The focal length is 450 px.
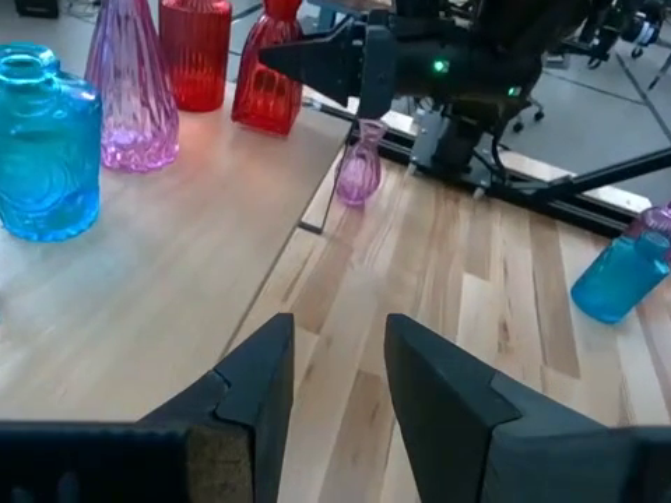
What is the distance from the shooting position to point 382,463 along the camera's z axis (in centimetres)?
35.9

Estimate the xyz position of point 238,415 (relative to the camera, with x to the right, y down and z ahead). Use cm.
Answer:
(-1.3, 2.2, 6.0)

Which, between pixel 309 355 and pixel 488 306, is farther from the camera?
pixel 488 306

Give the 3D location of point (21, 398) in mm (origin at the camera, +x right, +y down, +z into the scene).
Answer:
(-136, 64, 185)

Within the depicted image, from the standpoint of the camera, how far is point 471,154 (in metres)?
0.699

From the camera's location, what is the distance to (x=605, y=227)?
27.69 inches

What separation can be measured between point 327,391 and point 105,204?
0.774 feet

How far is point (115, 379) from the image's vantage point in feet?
0.666

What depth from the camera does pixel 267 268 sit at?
282 millimetres

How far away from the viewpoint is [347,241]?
55.3cm

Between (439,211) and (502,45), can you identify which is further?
(439,211)

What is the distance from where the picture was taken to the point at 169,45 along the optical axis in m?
0.362

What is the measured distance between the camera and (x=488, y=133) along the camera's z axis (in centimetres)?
68.1

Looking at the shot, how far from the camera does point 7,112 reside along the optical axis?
0.199 metres

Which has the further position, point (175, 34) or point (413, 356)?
point (175, 34)

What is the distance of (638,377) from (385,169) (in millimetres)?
412

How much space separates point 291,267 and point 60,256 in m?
0.273

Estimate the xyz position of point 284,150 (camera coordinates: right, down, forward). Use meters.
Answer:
(-0.045, -0.087, 0.388)

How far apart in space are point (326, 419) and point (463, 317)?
0.207 metres

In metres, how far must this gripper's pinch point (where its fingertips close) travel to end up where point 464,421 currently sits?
0.045

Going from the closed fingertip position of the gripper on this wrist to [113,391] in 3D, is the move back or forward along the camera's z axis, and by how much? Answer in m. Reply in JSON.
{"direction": "forward", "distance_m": 0.088}

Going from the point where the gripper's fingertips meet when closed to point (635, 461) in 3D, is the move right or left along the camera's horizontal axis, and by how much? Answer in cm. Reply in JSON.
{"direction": "right", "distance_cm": 2.2}

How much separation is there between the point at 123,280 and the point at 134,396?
0.239 feet

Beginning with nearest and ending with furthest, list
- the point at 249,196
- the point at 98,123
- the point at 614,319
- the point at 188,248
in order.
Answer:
the point at 98,123 → the point at 188,248 → the point at 249,196 → the point at 614,319

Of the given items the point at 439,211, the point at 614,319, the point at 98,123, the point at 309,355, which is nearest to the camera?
the point at 98,123

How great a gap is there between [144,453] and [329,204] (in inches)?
22.43

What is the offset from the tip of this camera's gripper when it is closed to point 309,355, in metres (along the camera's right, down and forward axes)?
(-0.027, 0.076, 0.308)
